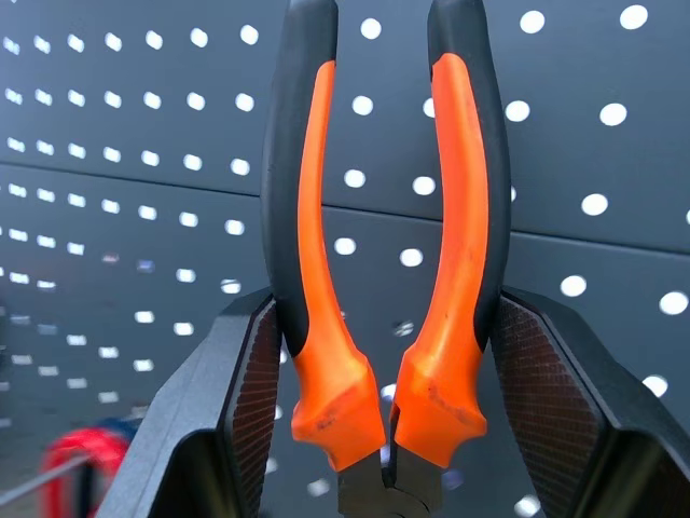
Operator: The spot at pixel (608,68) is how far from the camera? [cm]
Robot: 11.9 cm
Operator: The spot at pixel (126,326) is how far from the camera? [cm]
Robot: 18.4 cm
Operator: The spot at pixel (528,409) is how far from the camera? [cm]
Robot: 7.8 cm
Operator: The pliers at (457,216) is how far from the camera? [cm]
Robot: 8.3 cm
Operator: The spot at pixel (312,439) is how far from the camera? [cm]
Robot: 8.3 cm
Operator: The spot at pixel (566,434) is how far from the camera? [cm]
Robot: 6.5 cm
